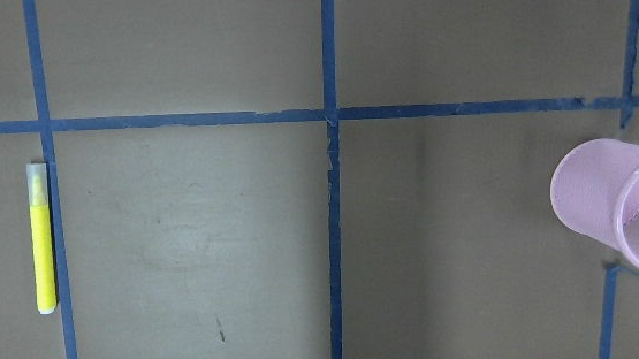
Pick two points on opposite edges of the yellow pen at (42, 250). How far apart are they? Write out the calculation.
Actual size ~ 13.2 cm
Opposite edges: (36, 163), (47, 313)
Size in pixels = sqrt((47 - 36)**2 + (313 - 163)**2) = 150 px
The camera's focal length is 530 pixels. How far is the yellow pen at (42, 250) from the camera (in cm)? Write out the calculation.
Distance = focal length * actual size / size in pixels = 530 * 13.2 / 150 = 46.6 cm
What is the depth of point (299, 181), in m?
0.46
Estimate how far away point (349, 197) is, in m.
0.46
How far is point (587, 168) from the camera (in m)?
0.41
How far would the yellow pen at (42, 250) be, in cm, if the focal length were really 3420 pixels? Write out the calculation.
Distance = focal length * actual size / size in pixels = 3420 * 13.2 / 150 = 301.0 cm
